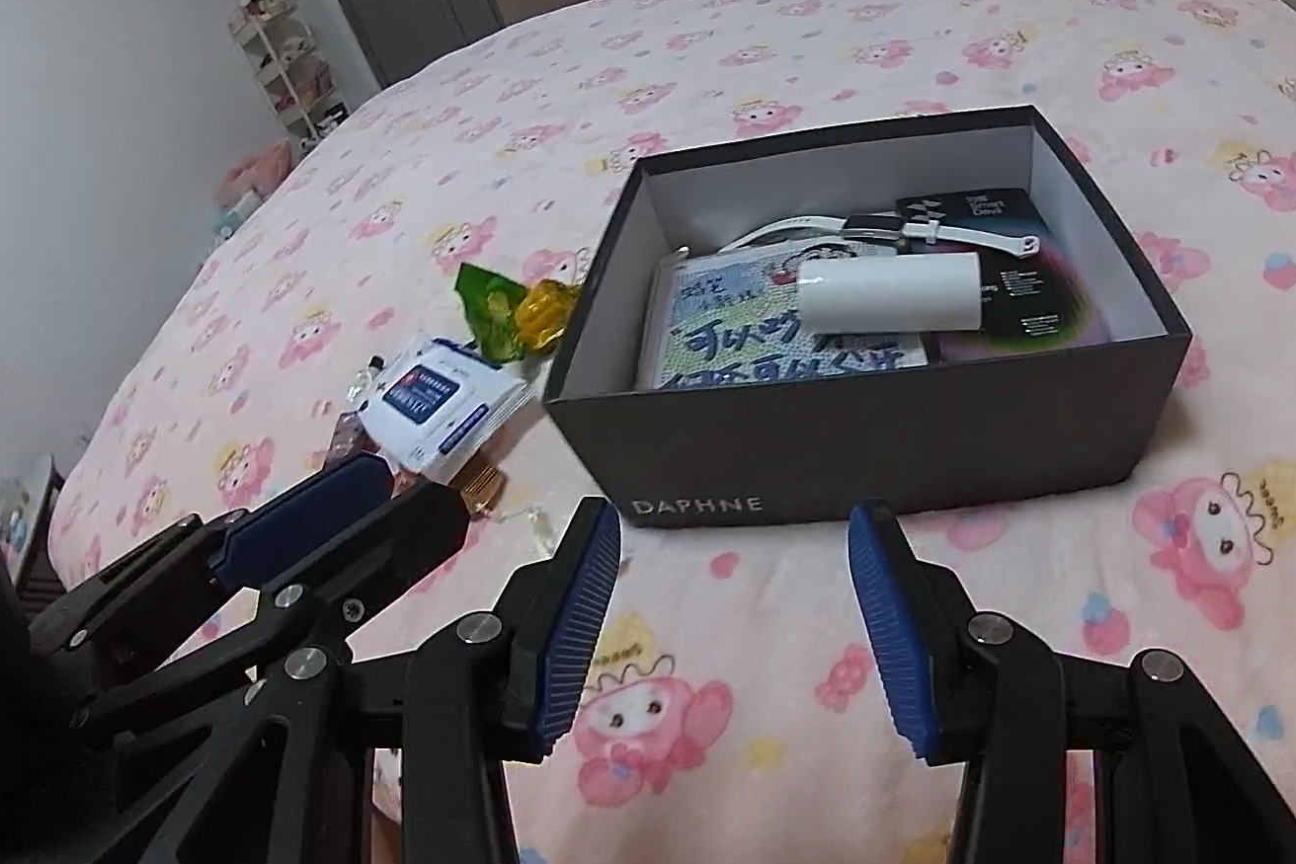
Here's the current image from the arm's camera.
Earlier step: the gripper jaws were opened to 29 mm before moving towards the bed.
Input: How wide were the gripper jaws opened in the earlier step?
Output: They were opened to 29 mm.
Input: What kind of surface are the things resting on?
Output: They are on a bed covered with a soft pink cloth printed with cartoon characters.
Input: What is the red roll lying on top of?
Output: The roll is white, not red, and it lies on top of the flat items in the open box.
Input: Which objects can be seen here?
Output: Open box, white roll, watch with a pale strap, booklet-like items, white packet, yellow flower with a green leaf, gripper jaws, shelf
Input: The white roll near x=889, y=295 — how wide is it in reality?
Output: About 0.045 metres.
Input: checking depth order, the object near x=770, y=350 or the dark grey box near x=869, y=438 nearer the camera?
Output: The dark grey box.
